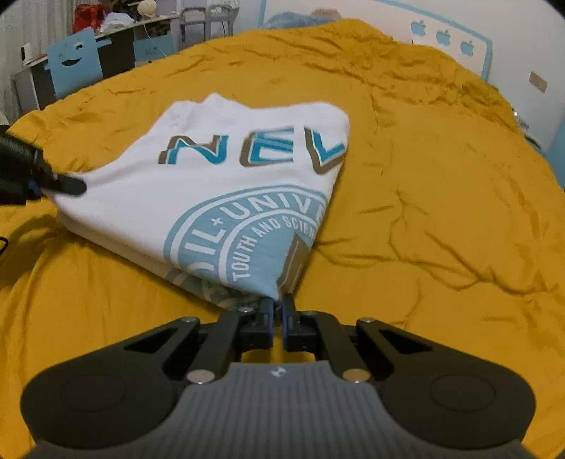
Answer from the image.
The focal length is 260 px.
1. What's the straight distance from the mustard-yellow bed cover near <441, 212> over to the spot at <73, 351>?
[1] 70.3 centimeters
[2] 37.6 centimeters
2
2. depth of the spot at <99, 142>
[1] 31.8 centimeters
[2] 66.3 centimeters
1
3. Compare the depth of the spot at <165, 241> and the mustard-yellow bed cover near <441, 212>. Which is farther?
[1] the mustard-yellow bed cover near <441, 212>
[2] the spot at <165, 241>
1
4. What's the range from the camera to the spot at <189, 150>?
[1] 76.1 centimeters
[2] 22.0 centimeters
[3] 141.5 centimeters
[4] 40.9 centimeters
2
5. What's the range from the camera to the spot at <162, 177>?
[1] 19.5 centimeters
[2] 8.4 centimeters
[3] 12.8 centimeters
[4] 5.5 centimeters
1
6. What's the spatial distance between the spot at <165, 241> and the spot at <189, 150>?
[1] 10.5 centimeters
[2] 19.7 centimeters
1
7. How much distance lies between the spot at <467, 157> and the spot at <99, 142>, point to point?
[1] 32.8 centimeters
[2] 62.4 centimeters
2
